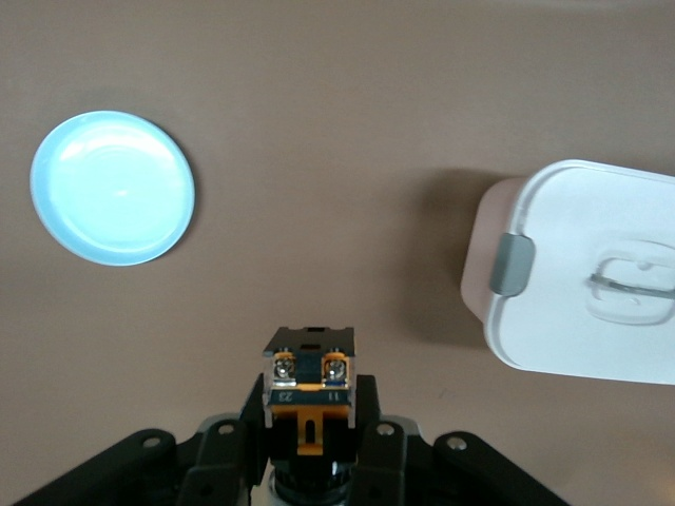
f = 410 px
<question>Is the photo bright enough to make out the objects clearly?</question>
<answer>Yes, they are clearly visible.</answer>
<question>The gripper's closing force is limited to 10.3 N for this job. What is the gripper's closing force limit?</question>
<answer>10.3 N</answer>
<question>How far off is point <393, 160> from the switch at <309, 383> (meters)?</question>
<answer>The Euclidean distance from the switch at <309, 383> to point <393, 160> measures 0.453 m.</answer>
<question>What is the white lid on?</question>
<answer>A pale pink container.</answer>
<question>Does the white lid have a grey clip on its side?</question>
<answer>Yes, it does.</answer>
